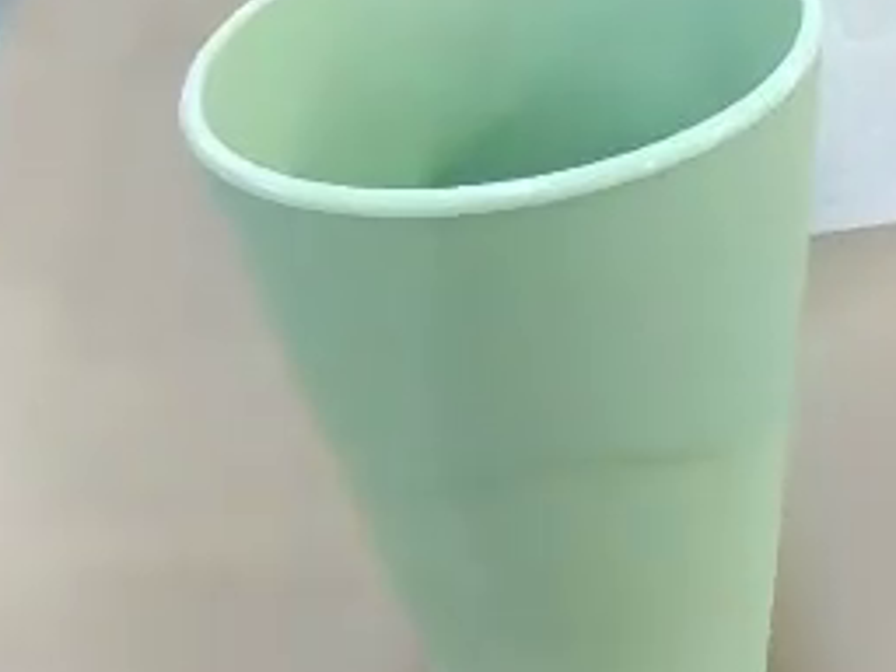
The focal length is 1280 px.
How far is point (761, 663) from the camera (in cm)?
23.3
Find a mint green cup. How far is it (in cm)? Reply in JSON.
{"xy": [505, 145], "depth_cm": 20.5}
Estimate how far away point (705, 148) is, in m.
0.136
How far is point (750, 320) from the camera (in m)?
0.160
